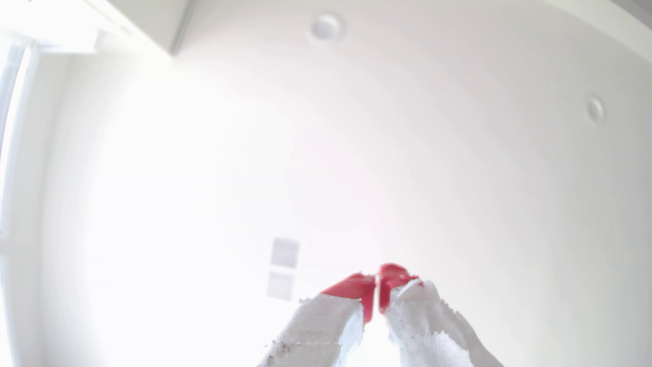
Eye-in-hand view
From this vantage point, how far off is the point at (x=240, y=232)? 725 millimeters
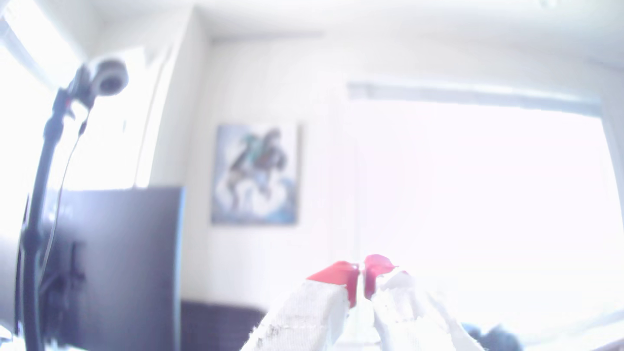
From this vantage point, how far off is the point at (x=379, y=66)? 1169 millimeters
